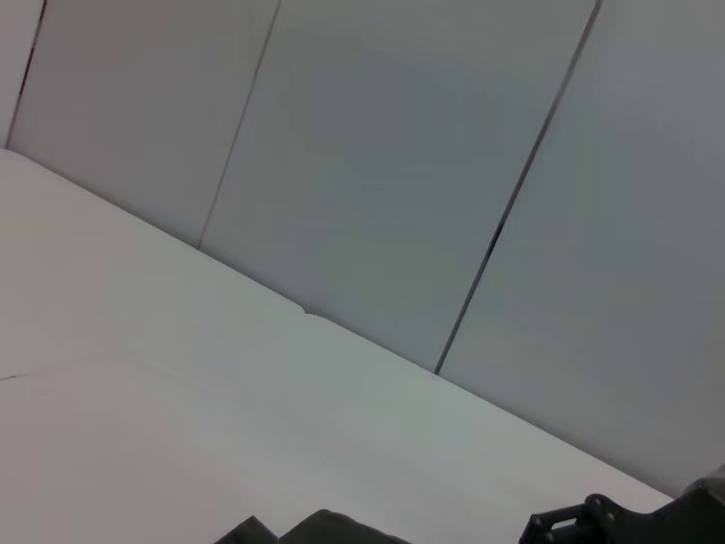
Q1. Can you tell how far the surface at 625,492 is from the camera?
A1. 701mm

Q2. What's the 3D distance the surface at 257,136 to the surface at 342,152?
A2. 126mm

Q3. what is distance of the surface at 342,152 to the camera
A3. 856mm

Q4. dist the surface at 479,128 to the surface at 625,492?
A4. 415mm

